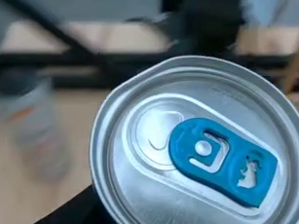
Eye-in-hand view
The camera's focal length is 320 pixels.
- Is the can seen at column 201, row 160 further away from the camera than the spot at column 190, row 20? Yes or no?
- No
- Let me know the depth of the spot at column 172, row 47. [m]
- Depth: 0.531 meters.
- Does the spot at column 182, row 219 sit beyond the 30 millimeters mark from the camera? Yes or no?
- Yes
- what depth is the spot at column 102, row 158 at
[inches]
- It's about 2.9 inches away.
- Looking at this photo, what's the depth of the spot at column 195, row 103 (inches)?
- The camera is 3.2 inches from the spot at column 195, row 103.
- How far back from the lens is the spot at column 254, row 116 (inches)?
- That's 3.2 inches.
